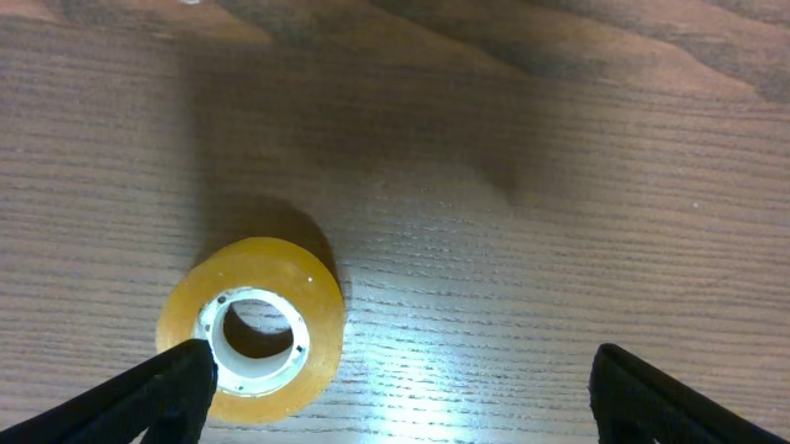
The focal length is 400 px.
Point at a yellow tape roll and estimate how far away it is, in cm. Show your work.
Location: (262, 267)
Opposite edges: (205, 263), (314, 398)
Size in the image = √((314 − 205)² + (398 − 263)²) = 174 px
Physical size ≈ 5.3 cm
Distance = focal length × physical size ÷ size in the image = 400 × 5.3 ÷ 174 = 12.2 cm
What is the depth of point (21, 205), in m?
0.122
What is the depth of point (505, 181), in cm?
13.5
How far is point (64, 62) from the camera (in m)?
0.116
